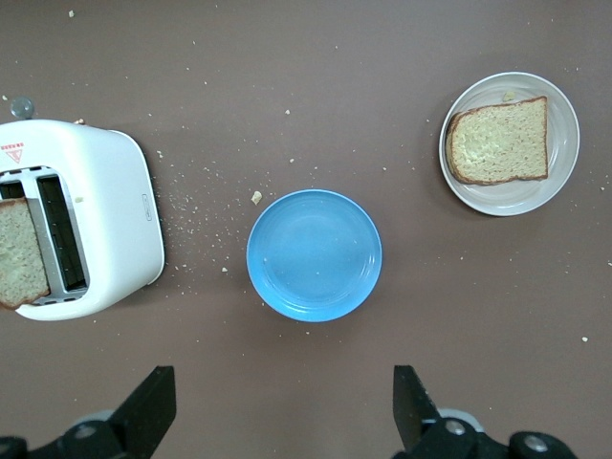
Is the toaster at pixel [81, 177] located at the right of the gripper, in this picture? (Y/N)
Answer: N
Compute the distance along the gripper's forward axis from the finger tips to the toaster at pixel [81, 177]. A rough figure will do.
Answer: Approximately 0.24 meters
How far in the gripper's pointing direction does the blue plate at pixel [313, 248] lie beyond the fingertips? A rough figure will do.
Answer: Approximately 0.40 meters
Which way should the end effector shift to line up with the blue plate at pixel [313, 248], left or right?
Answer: Right
